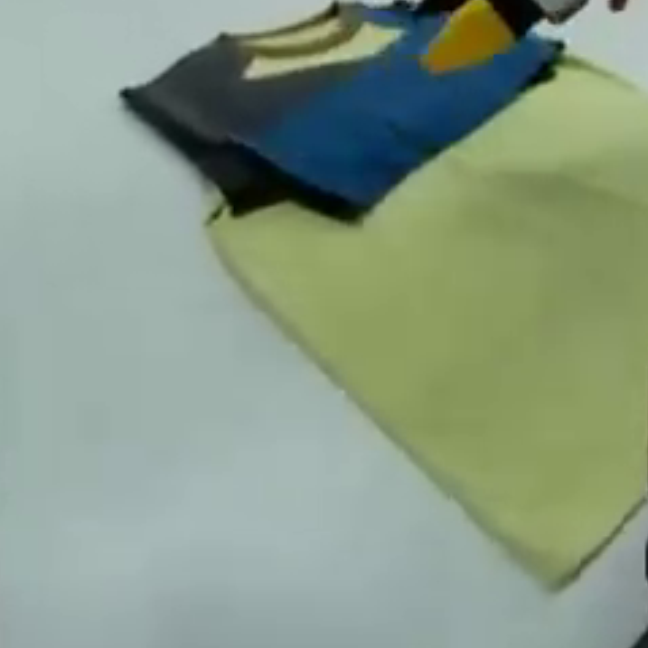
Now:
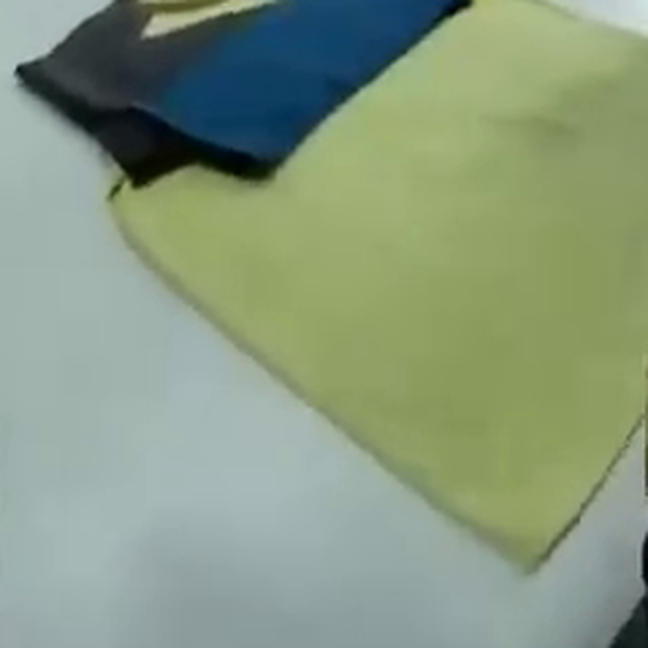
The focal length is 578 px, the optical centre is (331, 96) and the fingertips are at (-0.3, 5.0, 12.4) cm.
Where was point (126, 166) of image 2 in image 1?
[227, 195]
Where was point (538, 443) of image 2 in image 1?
[578, 475]
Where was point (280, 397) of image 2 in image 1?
[355, 422]
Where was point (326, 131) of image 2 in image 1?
[414, 183]
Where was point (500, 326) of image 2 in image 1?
[555, 372]
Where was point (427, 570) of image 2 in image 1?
[463, 579]
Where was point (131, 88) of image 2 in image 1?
[233, 123]
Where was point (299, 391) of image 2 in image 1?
[374, 419]
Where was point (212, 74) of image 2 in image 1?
[311, 119]
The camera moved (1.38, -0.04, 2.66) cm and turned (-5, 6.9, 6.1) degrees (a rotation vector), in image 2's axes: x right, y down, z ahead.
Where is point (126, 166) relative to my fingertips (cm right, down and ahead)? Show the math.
Same point in image 1: (227, 195)
Lens distortion: too large to triangulate
Depth by eye ≈ 27.1 cm
Right of the camera ≈ -10.1 cm
Down from the camera ≈ 3.5 cm
From the fingertips = (right, down, depth) - fingertips = (-10.1, 3.5, 27.1) - (-0.3, 5.0, 12.4) = (-9.8, -1.5, 14.7) cm
Between the fingers? no
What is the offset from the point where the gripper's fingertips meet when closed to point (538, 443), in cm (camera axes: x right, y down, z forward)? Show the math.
Same point in image 1: (578, 475)
Lens distortion: too large to triangulate
Depth by eye ≈ 16.3 cm
Right of the camera ≈ 7.1 cm
Down from the camera ≈ 12.0 cm
From the fingertips = (right, down, depth) - fingertips = (7.1, 12.0, 16.3) - (-0.3, 5.0, 12.4) = (7.4, 7.0, 3.9) cm
Between the fingers? no
